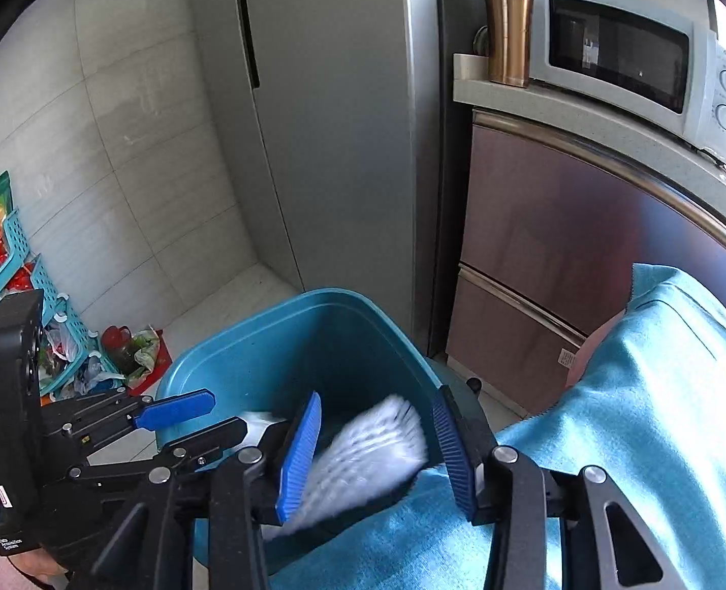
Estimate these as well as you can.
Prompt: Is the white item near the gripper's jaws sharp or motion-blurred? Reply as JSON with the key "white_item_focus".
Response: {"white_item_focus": "motion-blurred"}

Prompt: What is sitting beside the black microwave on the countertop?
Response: The microwave's body is light grey, not black; a copper-coloured cylinder stands beside it.

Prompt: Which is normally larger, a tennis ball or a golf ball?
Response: A tennis ball is normally larger than a golf ball.

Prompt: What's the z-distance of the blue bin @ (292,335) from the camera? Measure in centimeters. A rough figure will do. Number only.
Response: 28

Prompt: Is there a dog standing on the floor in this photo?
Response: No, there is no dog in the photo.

